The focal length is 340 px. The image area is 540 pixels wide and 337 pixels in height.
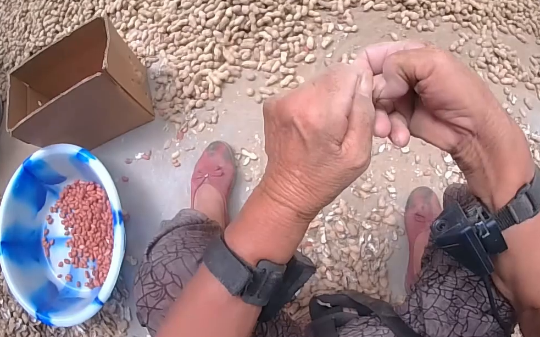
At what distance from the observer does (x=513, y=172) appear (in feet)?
0.643

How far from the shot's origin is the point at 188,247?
0.305m

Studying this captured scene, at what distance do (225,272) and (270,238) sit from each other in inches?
1.54

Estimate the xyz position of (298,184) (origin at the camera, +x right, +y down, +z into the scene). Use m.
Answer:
(0.018, 0.010, 0.220)

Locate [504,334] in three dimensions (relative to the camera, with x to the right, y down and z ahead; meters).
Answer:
(0.255, 0.186, 0.276)

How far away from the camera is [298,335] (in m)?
0.370

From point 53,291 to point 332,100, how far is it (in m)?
0.783

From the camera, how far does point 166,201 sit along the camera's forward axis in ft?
2.329

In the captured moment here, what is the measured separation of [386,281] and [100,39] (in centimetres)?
71.4

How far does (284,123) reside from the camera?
8.43 inches

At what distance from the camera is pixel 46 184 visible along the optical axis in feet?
2.187

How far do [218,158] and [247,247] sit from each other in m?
0.454

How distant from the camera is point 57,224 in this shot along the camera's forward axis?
26.85 inches

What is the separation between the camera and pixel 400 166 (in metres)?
0.688

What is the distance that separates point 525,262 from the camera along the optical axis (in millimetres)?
210

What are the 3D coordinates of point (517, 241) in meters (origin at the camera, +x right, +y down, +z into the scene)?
(0.193, 0.055, 0.209)
